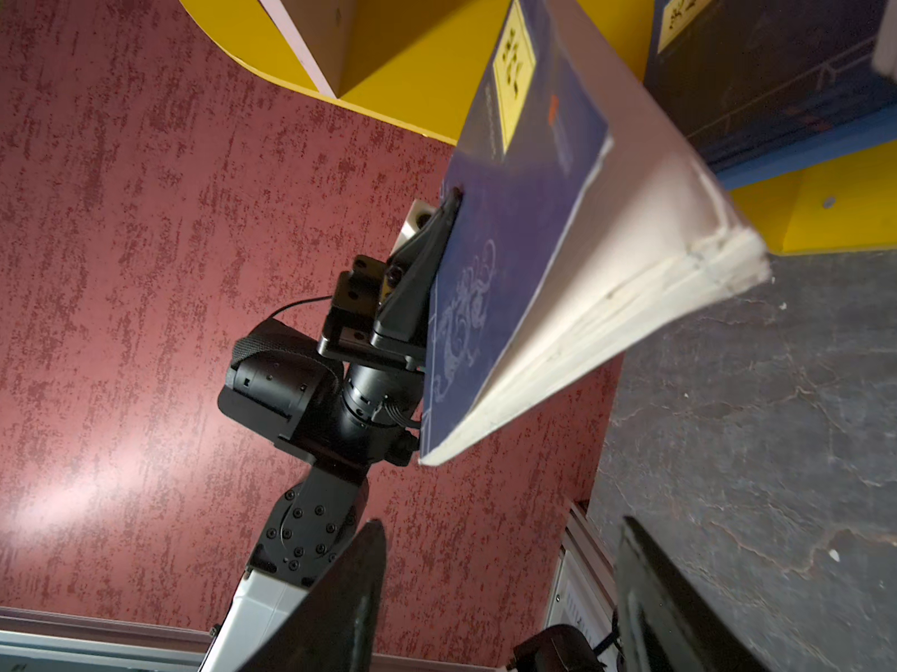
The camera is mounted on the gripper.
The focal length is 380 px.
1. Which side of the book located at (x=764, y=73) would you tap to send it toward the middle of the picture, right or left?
Right.
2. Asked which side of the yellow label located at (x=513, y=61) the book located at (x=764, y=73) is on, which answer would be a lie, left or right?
Left.
